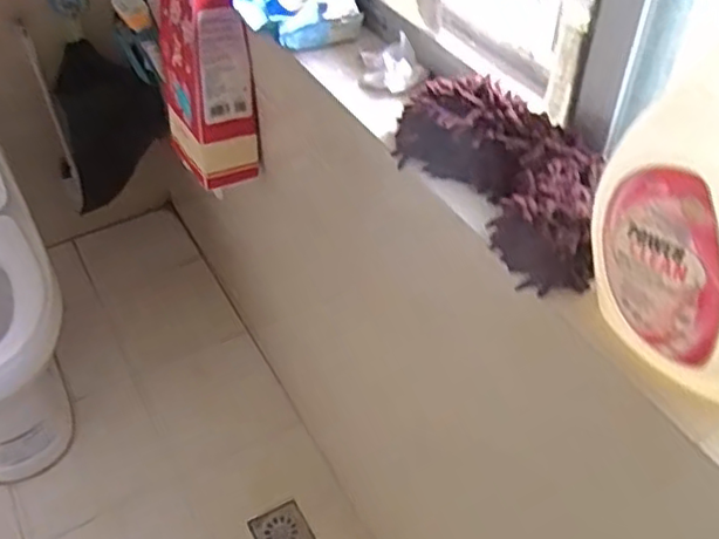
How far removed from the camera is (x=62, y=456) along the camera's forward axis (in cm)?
160.5

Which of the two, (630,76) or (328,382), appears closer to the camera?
(630,76)

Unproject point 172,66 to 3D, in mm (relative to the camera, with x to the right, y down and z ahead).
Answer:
(-293, -319, 1145)

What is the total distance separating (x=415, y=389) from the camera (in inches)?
63.31

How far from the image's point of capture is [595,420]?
1.44m

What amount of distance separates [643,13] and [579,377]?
102.9 cm

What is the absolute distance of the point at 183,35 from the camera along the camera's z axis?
42.65 inches

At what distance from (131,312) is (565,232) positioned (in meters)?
1.60

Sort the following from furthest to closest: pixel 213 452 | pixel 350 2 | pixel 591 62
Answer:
pixel 213 452 → pixel 350 2 → pixel 591 62

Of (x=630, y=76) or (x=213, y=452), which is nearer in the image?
(x=630, y=76)

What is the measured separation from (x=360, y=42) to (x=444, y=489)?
922 mm

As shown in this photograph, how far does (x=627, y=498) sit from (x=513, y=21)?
88.6 cm

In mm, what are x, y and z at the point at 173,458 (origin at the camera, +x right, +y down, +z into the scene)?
(-410, 418, 1611)

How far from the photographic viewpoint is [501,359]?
1547mm

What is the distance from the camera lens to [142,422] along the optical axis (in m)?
1.67

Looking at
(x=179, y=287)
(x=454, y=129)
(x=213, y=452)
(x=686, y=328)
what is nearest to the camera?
(x=686, y=328)

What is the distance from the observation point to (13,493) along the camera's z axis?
1565mm

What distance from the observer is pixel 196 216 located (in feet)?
6.86

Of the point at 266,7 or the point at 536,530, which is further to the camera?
the point at 536,530

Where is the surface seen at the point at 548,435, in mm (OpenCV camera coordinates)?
(380, 333, 1465)

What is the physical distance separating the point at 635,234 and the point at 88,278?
1.85 metres

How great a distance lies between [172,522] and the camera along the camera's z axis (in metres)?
1.51

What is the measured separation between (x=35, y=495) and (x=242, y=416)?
0.46m
